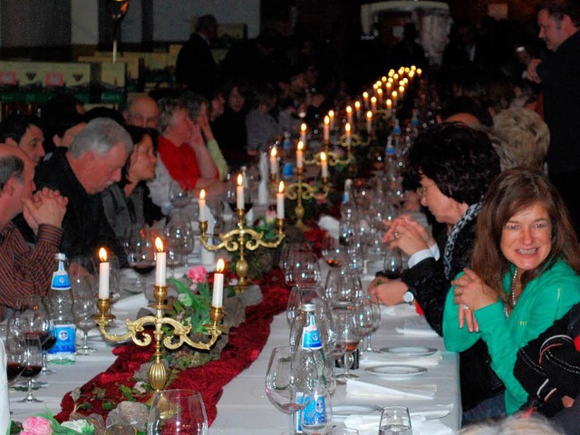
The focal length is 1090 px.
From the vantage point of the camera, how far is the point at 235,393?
8.36ft

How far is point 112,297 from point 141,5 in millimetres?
10748

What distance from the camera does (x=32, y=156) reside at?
524cm

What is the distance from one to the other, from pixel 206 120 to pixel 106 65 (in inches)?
30.5

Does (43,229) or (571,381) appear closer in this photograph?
(571,381)

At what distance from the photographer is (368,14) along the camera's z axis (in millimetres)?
23031

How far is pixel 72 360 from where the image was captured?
2.81 m

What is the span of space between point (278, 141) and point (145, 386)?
5315mm

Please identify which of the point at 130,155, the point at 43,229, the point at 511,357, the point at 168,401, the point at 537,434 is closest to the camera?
the point at 537,434

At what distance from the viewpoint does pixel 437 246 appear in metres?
3.91

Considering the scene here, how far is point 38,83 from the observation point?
6891 millimetres

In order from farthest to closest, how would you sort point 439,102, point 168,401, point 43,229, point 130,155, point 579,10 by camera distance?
point 439,102
point 579,10
point 130,155
point 43,229
point 168,401

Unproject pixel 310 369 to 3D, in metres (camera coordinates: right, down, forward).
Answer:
(0.04, 0.28, 2.00)

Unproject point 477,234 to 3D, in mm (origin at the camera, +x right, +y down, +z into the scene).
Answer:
(533, 48, 3105)

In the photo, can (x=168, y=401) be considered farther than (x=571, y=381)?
No

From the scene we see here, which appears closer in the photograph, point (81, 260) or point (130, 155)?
point (81, 260)

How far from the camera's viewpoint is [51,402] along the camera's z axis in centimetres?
245

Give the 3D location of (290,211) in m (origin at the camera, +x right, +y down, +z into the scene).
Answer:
(0.00, -0.03, 5.03)

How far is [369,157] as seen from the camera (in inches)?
295

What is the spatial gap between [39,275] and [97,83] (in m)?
4.02

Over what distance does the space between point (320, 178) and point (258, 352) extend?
3267mm

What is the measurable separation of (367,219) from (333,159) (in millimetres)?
2007

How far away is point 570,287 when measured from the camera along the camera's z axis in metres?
2.84
